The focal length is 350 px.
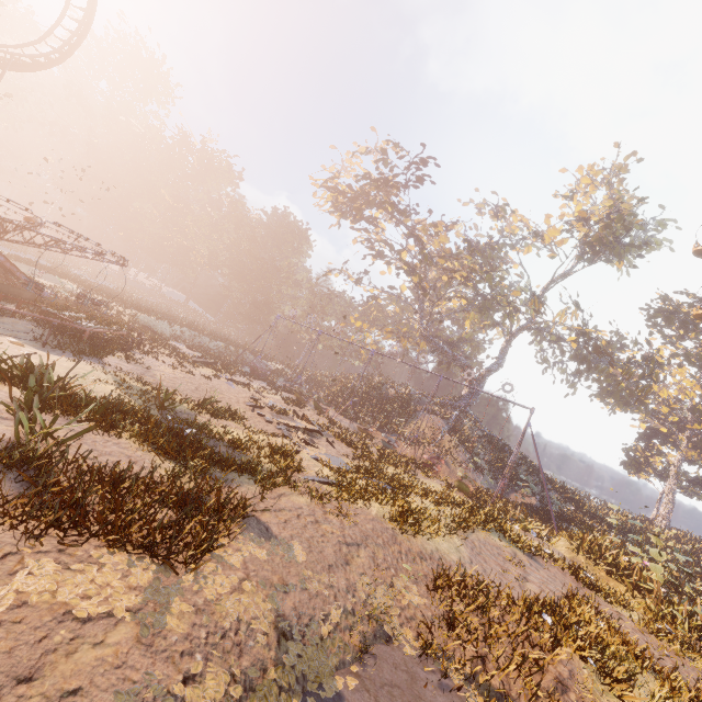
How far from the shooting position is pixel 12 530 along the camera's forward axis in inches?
166

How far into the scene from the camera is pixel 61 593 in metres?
3.69

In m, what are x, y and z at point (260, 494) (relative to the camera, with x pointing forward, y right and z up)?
(7.65, -1.97, -3.12)

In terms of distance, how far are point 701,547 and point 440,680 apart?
162 feet

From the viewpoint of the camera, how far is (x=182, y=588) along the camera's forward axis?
4.48 m

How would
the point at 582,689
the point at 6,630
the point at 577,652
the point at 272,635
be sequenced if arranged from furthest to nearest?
the point at 577,652 → the point at 582,689 → the point at 272,635 → the point at 6,630

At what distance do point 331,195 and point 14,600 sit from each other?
40.3 meters

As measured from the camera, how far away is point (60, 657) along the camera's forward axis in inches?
124

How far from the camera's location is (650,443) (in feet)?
148

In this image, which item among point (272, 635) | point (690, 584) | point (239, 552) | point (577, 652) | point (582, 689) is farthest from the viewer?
point (690, 584)

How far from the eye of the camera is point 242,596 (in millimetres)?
4801

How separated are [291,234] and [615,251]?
55.0m

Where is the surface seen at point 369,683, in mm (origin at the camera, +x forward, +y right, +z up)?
(4926, 254, -4672)

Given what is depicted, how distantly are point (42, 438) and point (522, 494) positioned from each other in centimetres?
3148

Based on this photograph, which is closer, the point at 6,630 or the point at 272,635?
the point at 6,630

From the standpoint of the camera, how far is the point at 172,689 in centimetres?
337

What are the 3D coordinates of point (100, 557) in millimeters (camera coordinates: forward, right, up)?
(4363, -3116, -2570)

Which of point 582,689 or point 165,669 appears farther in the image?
point 582,689

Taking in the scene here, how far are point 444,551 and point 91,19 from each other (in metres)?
37.5

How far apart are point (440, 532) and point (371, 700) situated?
5329 millimetres

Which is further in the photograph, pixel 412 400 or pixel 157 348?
pixel 412 400

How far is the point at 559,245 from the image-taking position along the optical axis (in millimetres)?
36156

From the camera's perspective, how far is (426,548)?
9.12m
